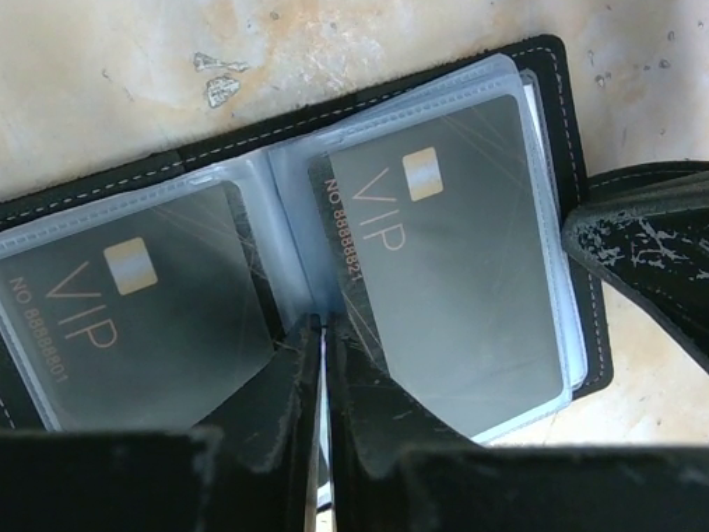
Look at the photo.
distance camera to the surface at (527, 91) ... 15 cm
distance camera to the surface at (650, 399) ... 20 cm
distance camera to the surface at (499, 150) ... 15 cm
